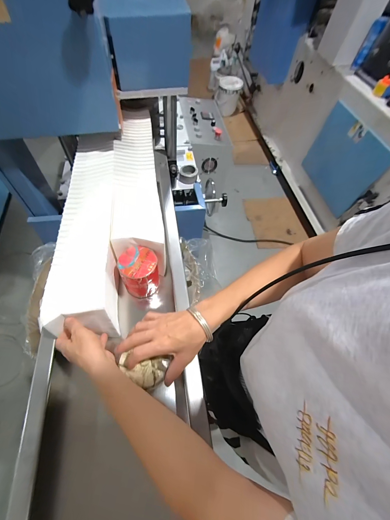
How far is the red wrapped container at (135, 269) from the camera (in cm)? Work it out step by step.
Opposite edges: (139, 245), (139, 299)
Actual size ≈ 12.5 cm
Size in pixels = 299 − 245 = 54 px
Focal length ≈ 220 px
Depth = focal length × actual size ÷ size in pixels = 220 × 12.5 ÷ 54 = 50.9 cm
